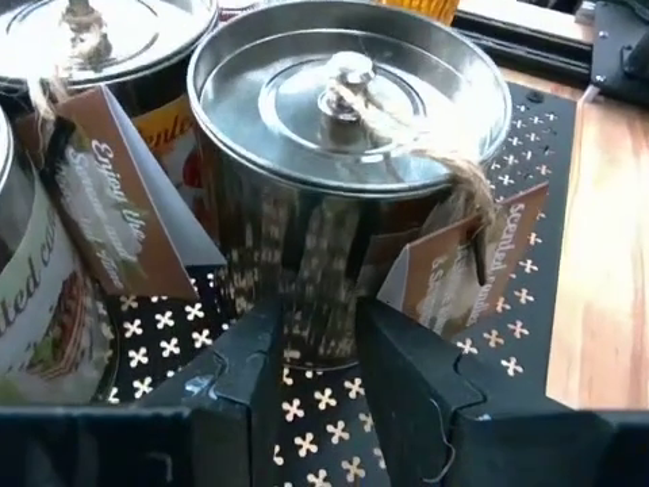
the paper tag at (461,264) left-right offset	Right by 2.8 cm
